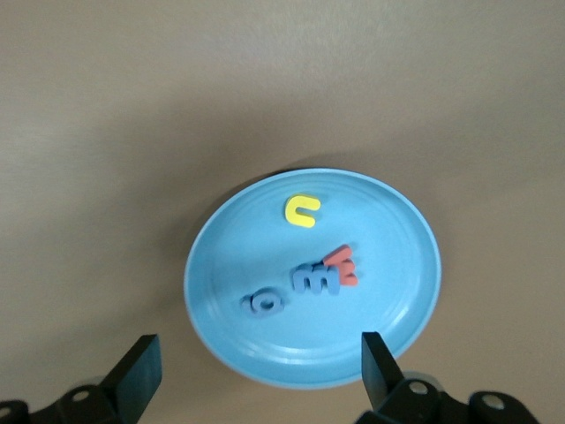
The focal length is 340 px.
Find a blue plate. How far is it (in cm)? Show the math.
Location: (248, 251)
Edges: (184, 278), (440, 278)
Size in pixels = 440 - 184 = 256 px
Physical size ≈ 19.5 cm
Depth = focal length * physical size / size in pixels = 340 * 19.5 / 256 = 25.9 cm
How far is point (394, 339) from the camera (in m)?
0.292
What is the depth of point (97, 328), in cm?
29.7
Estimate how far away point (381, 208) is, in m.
0.260
